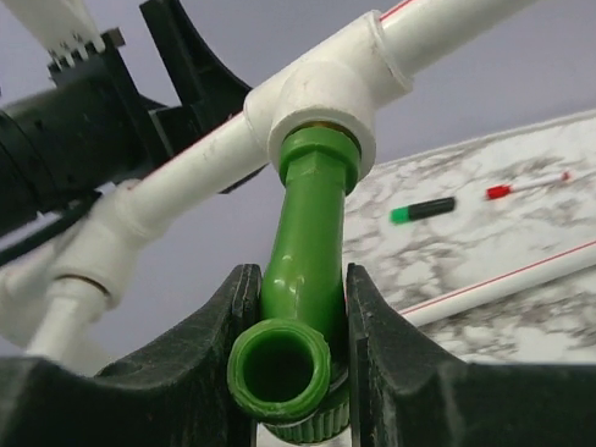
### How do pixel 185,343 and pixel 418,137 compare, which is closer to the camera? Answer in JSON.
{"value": "pixel 185,343"}

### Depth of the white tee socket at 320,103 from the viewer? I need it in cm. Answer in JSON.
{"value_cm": 15.3}

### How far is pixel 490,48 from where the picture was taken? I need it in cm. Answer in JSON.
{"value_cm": 63.6}

